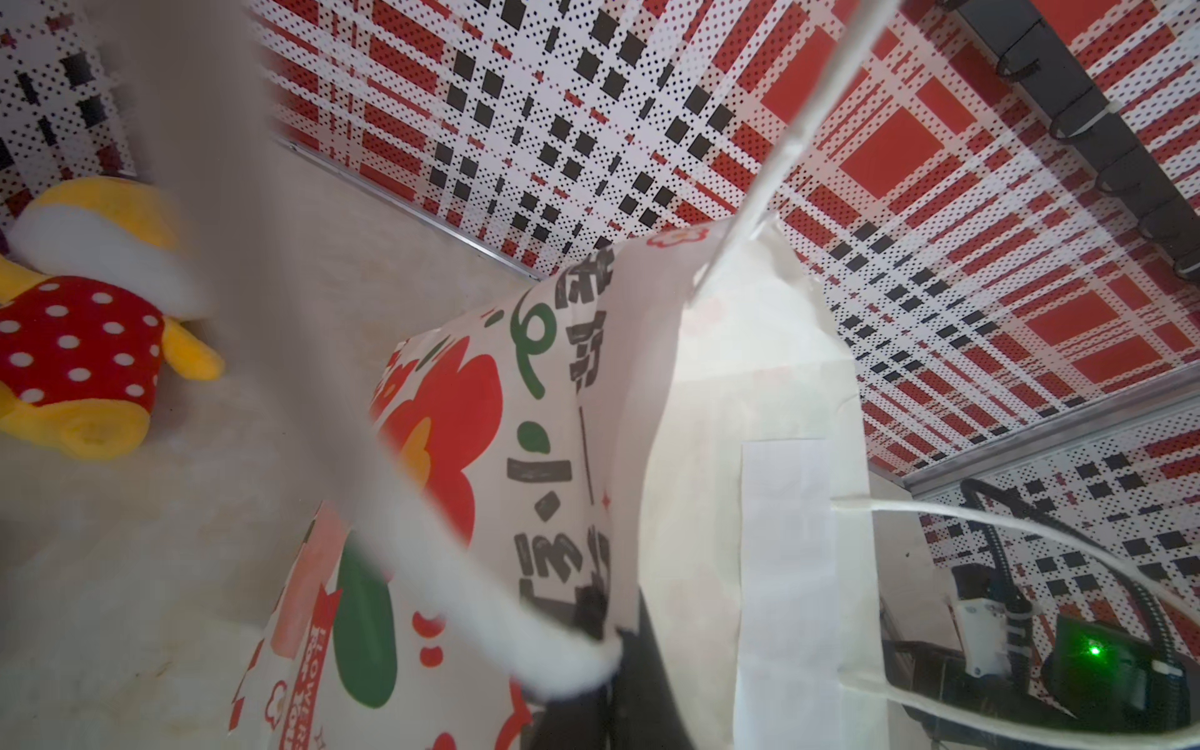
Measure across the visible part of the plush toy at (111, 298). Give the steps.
Actual size: about 17.9 cm
Opposite edges: (111, 177), (111, 457)
Size in the image = 457 - 177 = 280 px
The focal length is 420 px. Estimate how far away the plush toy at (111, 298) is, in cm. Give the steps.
Distance from the camera = focal length * actual size / size in the image = 420 * 17.9 / 280 = 26.8 cm
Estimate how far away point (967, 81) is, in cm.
38.5
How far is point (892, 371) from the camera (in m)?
0.673
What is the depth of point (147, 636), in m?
0.250
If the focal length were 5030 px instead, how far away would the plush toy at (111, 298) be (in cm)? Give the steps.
Distance from the camera = focal length * actual size / size in the image = 5030 * 17.9 / 280 = 321.6 cm
